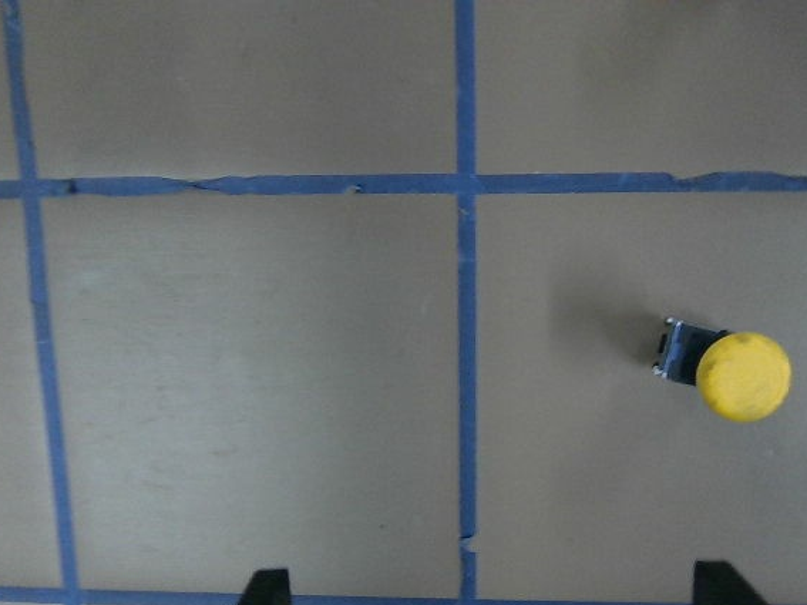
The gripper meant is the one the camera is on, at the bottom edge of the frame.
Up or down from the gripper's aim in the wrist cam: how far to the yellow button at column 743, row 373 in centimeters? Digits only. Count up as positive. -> 3.1
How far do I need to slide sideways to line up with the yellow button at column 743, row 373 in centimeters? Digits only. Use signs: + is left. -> -11.7
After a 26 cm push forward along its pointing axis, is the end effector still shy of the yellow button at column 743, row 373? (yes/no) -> no
